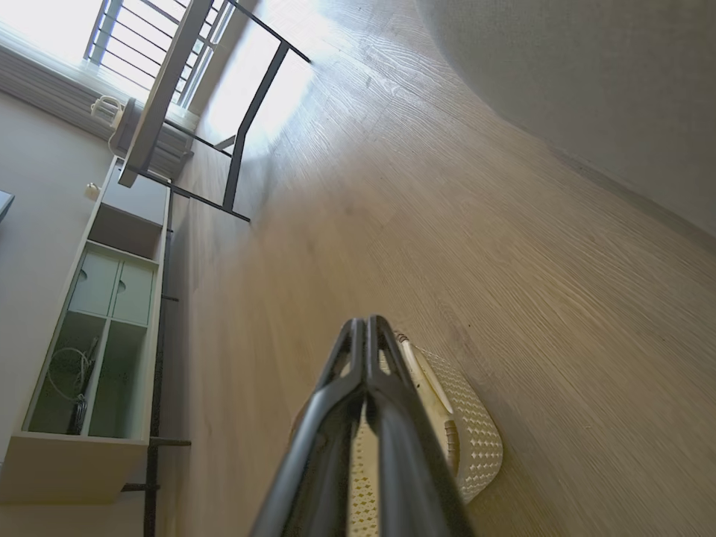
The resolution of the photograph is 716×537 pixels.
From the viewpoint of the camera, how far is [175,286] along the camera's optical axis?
219.0 centimetres

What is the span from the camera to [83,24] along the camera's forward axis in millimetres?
2974

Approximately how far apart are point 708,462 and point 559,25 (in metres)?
0.404

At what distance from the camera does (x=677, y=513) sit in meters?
0.335

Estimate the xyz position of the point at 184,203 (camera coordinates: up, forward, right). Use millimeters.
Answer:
(465, 2696, -1254)

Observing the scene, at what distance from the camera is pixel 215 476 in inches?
43.70

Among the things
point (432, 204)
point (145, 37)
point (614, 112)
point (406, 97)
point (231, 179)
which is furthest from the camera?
point (145, 37)

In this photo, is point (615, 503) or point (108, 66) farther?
point (108, 66)

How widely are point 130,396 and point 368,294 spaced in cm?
116.3

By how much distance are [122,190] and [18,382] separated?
1.104 m

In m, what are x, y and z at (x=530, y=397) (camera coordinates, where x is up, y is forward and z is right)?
(-0.169, 0.480, 0.225)

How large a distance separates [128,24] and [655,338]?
13.327 ft

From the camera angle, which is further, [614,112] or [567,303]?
[567,303]

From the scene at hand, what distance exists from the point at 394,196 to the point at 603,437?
0.593 m

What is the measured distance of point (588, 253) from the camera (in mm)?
478

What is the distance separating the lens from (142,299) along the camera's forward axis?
1646 millimetres

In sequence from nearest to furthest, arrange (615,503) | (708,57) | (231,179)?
(708,57)
(615,503)
(231,179)

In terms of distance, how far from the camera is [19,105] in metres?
2.880

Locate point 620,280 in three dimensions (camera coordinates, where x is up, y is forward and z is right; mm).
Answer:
(-15, 438, 316)

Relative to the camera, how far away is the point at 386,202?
0.858 meters

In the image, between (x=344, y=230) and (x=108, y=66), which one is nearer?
(x=344, y=230)

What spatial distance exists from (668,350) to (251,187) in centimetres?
156.2

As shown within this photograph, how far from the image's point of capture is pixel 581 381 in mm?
438
